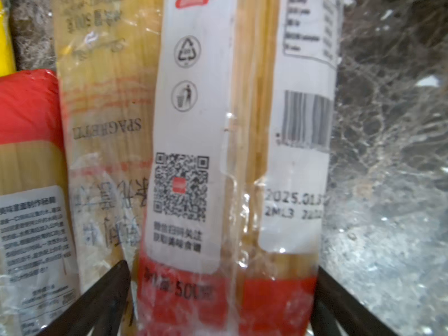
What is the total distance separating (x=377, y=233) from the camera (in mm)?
101

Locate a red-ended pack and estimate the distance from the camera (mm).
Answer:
(192, 174), 70 mm

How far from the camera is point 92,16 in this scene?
0.317 ft

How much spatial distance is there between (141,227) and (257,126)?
0.229 ft

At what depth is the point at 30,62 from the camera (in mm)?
142

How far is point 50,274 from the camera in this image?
0.111 m

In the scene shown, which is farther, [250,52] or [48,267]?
[48,267]

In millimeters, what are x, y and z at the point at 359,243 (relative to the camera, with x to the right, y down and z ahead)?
(70, 36, 102)

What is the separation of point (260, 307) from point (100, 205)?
87mm

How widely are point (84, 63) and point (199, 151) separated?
8.7 centimetres

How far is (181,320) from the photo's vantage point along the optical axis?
2.88 inches

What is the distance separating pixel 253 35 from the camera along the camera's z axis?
0.212 feet

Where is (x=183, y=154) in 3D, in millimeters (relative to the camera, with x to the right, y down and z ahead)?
(-16, -5, 71)

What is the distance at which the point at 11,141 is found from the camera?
109mm

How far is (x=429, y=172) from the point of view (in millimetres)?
96

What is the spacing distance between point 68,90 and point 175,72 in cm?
7.4

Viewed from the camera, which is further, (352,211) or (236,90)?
(352,211)
